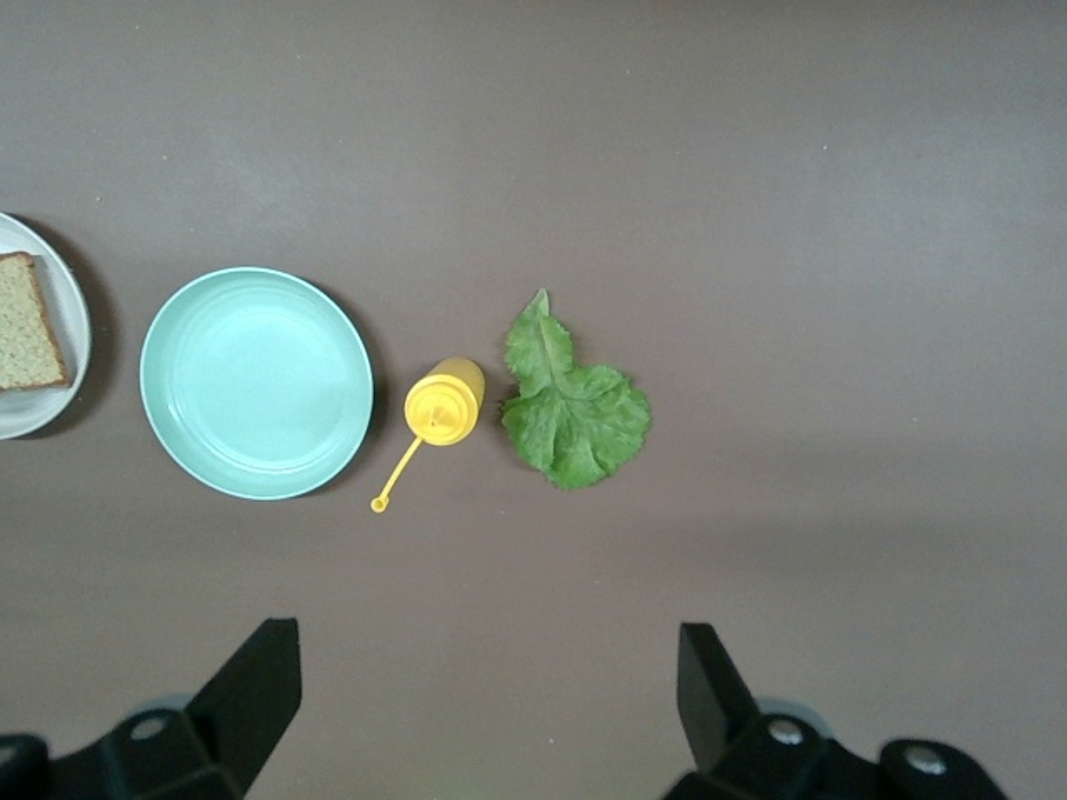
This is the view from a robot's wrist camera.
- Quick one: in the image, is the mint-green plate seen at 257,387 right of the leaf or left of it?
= left
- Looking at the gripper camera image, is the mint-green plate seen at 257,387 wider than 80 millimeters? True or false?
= true
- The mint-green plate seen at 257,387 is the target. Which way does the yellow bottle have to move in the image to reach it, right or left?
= left
